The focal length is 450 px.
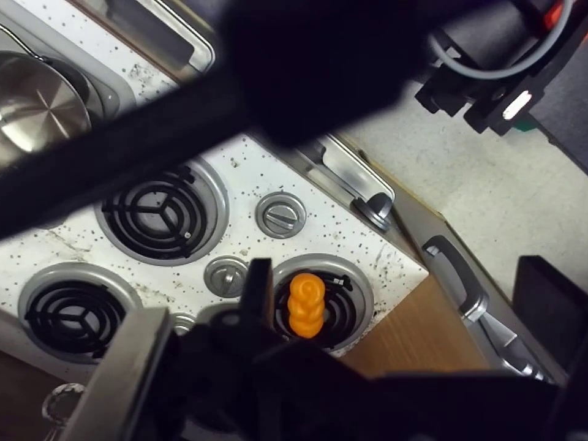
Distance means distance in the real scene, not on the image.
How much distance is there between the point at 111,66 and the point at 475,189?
921mm

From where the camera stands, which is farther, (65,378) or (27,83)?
(65,378)

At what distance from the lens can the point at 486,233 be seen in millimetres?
1150

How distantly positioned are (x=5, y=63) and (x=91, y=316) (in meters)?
0.27

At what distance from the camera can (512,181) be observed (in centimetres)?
109.2

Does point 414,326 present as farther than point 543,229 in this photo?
No

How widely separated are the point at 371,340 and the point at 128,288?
0.29 m

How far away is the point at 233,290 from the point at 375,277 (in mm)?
164

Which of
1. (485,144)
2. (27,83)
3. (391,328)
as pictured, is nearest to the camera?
(27,83)

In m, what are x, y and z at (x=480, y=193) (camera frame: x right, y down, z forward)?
(0.469, -0.069, 1.105)

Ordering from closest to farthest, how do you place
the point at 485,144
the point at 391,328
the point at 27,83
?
1. the point at 27,83
2. the point at 391,328
3. the point at 485,144

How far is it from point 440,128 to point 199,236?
749mm

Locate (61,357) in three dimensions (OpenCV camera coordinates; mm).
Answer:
(-270, 160, 540)

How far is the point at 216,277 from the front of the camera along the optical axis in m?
0.51

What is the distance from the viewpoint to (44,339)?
527 millimetres

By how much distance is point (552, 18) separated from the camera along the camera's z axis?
10.23 inches

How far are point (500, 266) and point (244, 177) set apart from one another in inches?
37.62

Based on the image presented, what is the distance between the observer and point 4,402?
48.4 centimetres

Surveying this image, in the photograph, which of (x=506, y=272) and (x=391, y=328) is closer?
(x=391, y=328)

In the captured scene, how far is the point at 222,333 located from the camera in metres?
0.11

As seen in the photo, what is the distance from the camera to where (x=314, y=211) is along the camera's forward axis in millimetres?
485

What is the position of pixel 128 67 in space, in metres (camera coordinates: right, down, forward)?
(-0.153, -0.142, 0.427)

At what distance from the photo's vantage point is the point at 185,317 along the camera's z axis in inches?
21.26
